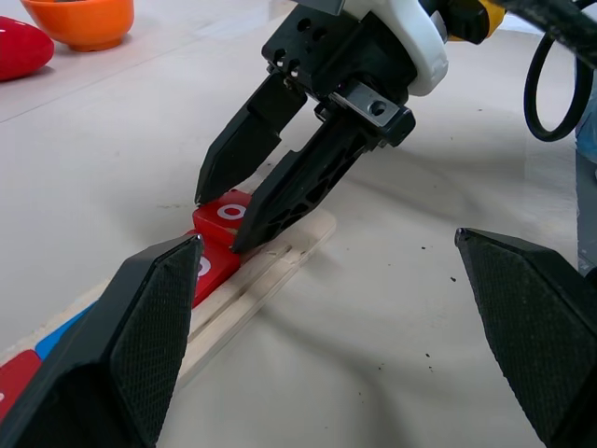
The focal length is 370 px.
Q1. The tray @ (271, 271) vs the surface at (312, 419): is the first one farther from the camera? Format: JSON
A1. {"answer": true}

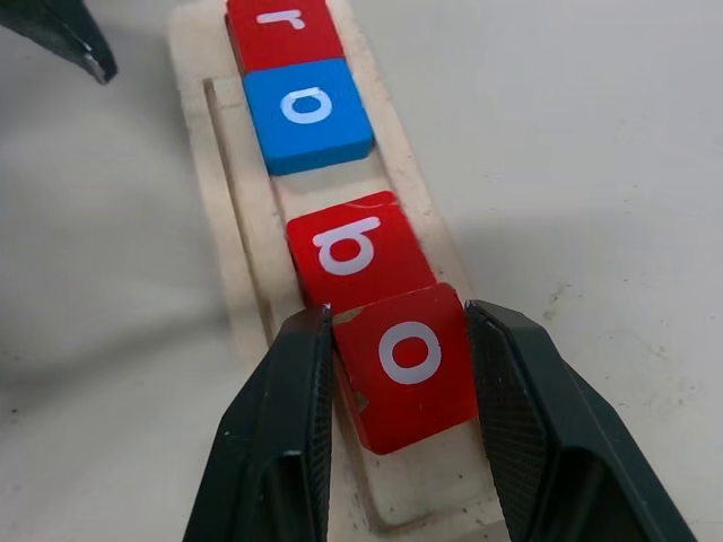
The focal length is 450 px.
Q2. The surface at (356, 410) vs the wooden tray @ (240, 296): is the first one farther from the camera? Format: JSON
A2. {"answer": false}

